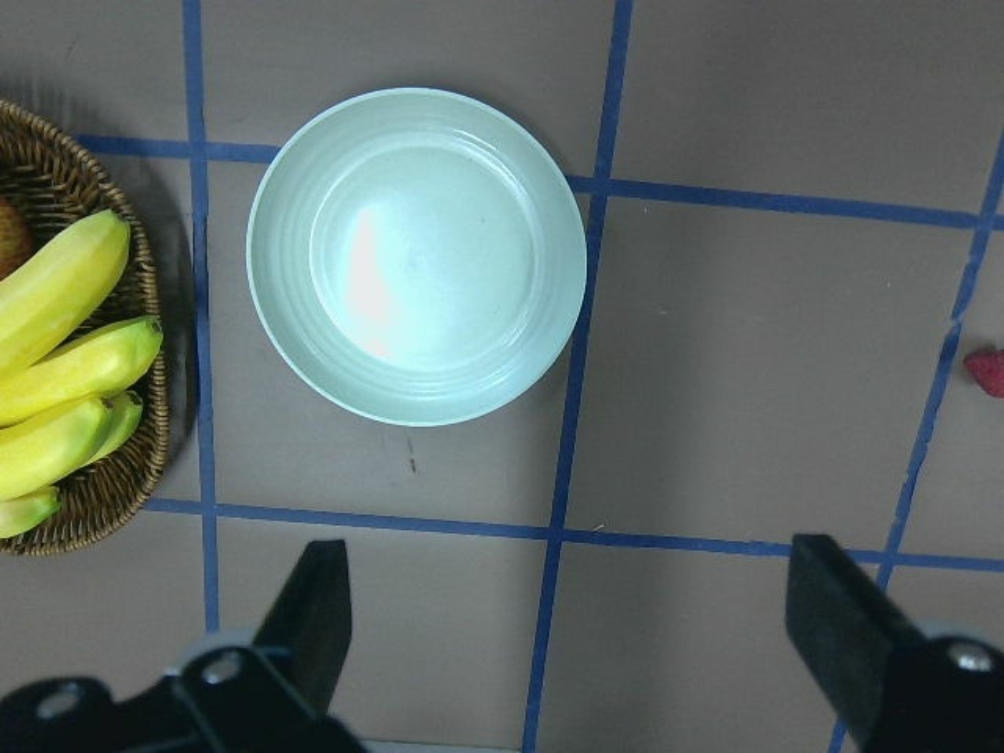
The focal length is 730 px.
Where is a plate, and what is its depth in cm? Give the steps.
Pixel: (416, 239)
Opposite edges: (247, 256), (584, 256)
Size in pixels = 584 − 247 = 337 px
Physical size ≈ 19.6 cm
Depth = focal length × physical size ÷ size in pixels = 730 × 19.6 ÷ 337 = 42.5 cm
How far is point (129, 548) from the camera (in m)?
0.513
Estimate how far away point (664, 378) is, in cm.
47.8
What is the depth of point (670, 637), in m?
0.541
